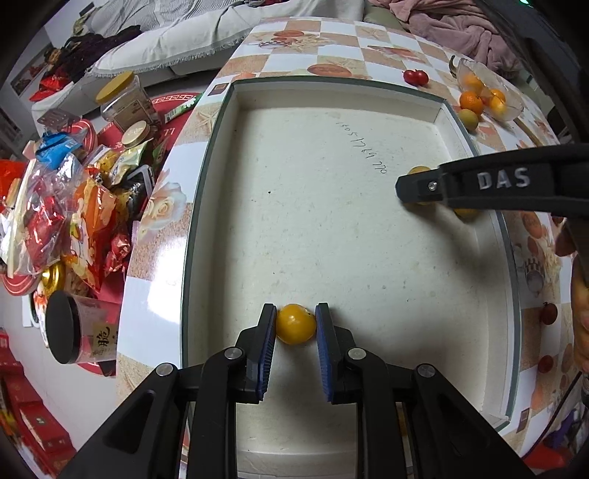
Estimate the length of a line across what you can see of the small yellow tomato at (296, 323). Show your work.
True span ≈ 2.2 cm
Edges: (296, 303), (296, 345)
Apparent span = 345 − 303 = 42 px
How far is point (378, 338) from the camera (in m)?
0.124
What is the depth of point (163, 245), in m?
0.148
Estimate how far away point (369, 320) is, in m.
0.127
